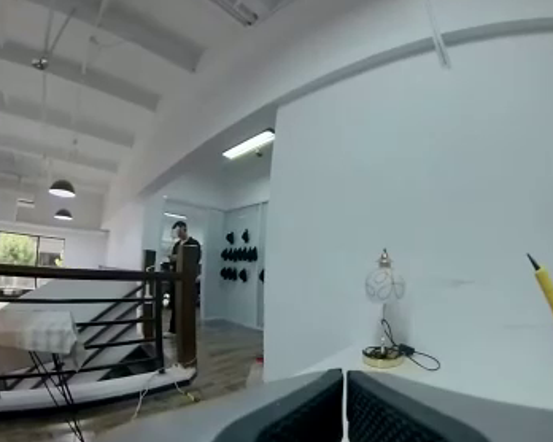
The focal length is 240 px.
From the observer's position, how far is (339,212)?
108.9 cm

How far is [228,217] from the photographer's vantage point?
5530mm

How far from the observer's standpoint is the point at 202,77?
2802mm

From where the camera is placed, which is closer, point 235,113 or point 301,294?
point 301,294

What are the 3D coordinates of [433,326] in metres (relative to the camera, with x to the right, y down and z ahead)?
(0.556, 0.385, 0.691)

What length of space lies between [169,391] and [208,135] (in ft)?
7.487

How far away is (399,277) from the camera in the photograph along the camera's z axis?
685 mm

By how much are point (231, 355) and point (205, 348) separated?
1.433ft

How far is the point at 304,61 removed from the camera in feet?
4.775

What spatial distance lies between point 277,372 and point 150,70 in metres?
4.232

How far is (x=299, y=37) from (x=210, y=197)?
4.124m

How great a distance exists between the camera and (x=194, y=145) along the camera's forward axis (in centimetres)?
238.3

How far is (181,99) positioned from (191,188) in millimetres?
2170

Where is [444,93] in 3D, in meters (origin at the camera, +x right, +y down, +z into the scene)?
(0.678, -0.586, 0.819)

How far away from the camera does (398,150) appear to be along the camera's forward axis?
0.931 metres

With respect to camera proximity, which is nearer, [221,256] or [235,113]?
[235,113]

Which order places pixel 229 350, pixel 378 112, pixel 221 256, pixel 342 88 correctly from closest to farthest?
pixel 378 112, pixel 342 88, pixel 229 350, pixel 221 256

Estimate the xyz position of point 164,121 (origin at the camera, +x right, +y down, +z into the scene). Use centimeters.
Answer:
(-170.3, -147.4, 354.8)

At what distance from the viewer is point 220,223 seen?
18.193ft

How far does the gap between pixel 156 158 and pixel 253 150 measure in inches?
58.21

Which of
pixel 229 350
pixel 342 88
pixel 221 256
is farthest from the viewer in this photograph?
pixel 221 256

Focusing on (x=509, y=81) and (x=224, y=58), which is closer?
(x=509, y=81)

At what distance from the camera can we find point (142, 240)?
4.397m
